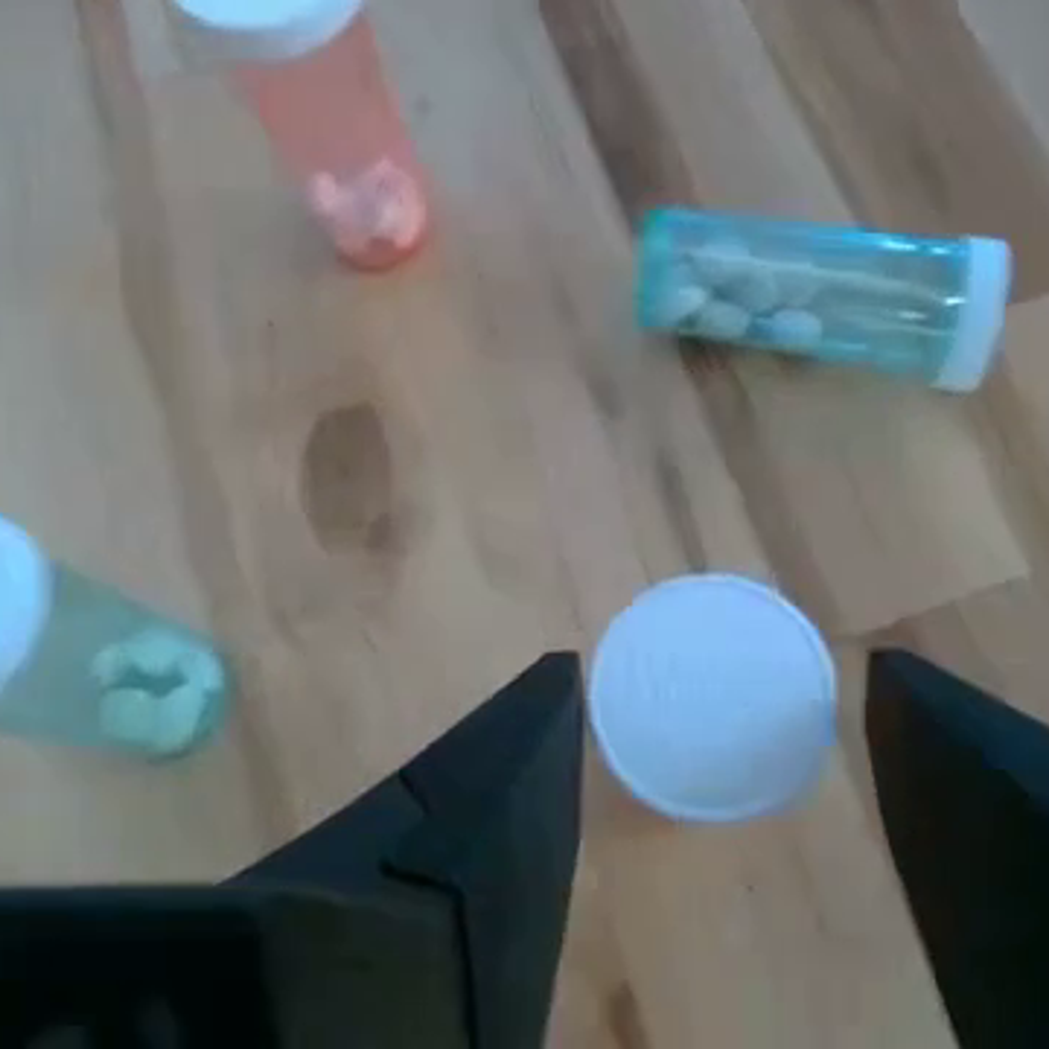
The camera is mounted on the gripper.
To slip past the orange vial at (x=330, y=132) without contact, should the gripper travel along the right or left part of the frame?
Right
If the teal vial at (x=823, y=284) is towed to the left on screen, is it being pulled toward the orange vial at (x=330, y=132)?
Yes
